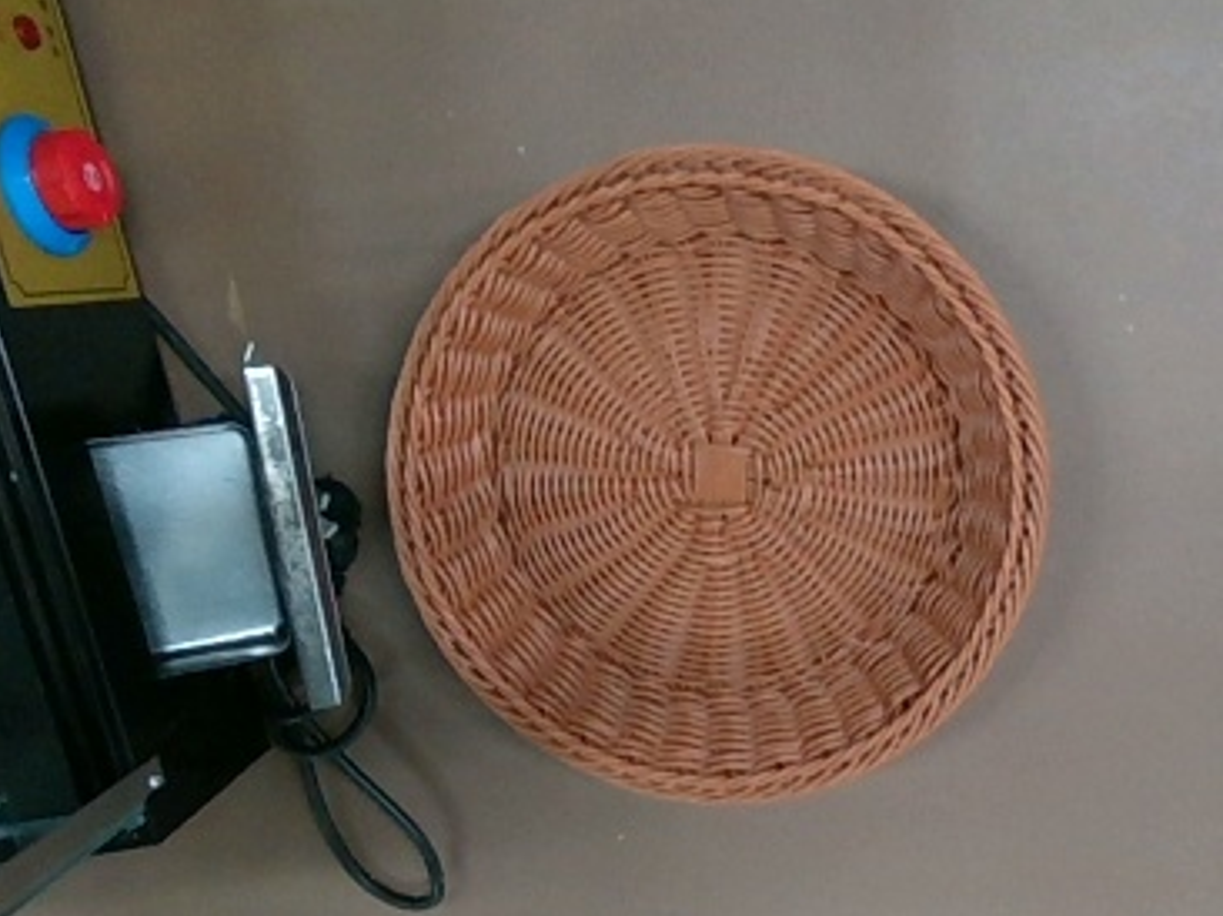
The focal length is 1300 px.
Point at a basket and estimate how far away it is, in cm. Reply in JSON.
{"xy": [720, 469], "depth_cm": 60.6}
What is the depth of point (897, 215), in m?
0.536
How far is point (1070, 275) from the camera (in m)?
0.596
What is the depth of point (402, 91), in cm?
58.9
